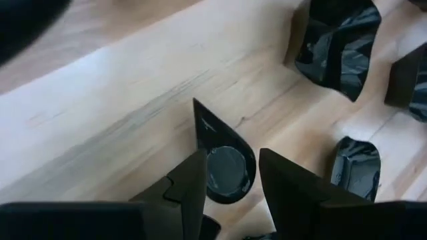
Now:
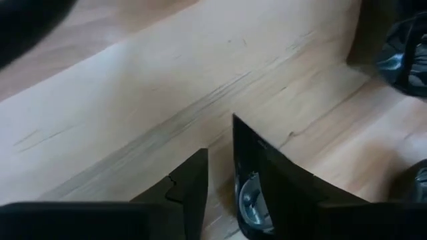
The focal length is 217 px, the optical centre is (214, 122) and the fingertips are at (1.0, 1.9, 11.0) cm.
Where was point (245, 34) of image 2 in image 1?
[204, 41]
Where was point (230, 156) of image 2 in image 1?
[193, 135]
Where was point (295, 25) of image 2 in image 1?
[242, 35]
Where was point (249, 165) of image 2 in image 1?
[210, 143]
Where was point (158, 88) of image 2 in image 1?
[136, 82]
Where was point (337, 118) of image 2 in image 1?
[278, 106]
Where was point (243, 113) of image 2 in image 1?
[203, 101]
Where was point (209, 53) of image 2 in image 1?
[176, 55]
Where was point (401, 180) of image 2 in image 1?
[331, 155]
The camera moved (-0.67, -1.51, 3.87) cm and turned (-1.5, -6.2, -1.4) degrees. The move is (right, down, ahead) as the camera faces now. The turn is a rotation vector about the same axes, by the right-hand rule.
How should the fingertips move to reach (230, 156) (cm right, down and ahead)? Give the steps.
In image 1: (193, 135)
Lens distortion: small
Without the rotation = (193, 135) rotated by (1.5, 6.2, 1.4) degrees = (216, 129)
Disparity in y = 129 - 156 = -27 px
Pixels from centre = 129 - 122 = 7 px
Depth = (focal length × move down - pixels from centre × move ahead) / disparity = (217 × (-1.51) - 7 × 3.87) / (-27) = (-327.67 - 27.09) / (-27) = -354.76 / (-27) = 13.1 cm
Right of the camera = (x - centre x) × depth / focal length = (230 - 214) × 13.1 / 217 = 1.0 cm
Down from the camera = (y - centre y) × depth / focal length = (156 - 122) × 13.1 / 217 = 2.1 cm
Offset = (right, down, depth) - fingertips = (1.0, 2.1, 13.1) - (1.0, 1.9, 11.0) = (0.0, 0.2, 2.1) cm
Is that point where the fingertips would close? no
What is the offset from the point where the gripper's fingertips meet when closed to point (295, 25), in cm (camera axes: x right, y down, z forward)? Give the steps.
In image 1: (242, 35)
Lens distortion: small
Without the rotation = (242, 35) rotated by (1.5, 6.2, 1.4) degrees = (269, 27)
Disparity in x = 269 - 295 = -26 px
Pixels from centre = 269 - 214 = 55 px
Depth = (focal length × move right - pixels from centre × move ahead) / disparity = (217 × (-0.67) - 55 × 3.87) / (-26) = (-145.39 - 212.85) / (-26) = -358.24 / (-26) = 13.8 cm
Right of the camera = (x - centre x) × depth / focal length = (295 - 214) × 13.8 / 217 = 5.2 cm
Down from the camera = (y - centre y) × depth / focal length = (25 - 122) × 13.8 / 217 = -6.2 cm
Offset = (right, down, depth) - fingertips = (5.2, -6.2, 13.8) - (1.0, 1.9, 11.0) = (4.2, -8.1, 2.8) cm
Is that point where the fingertips would close? no
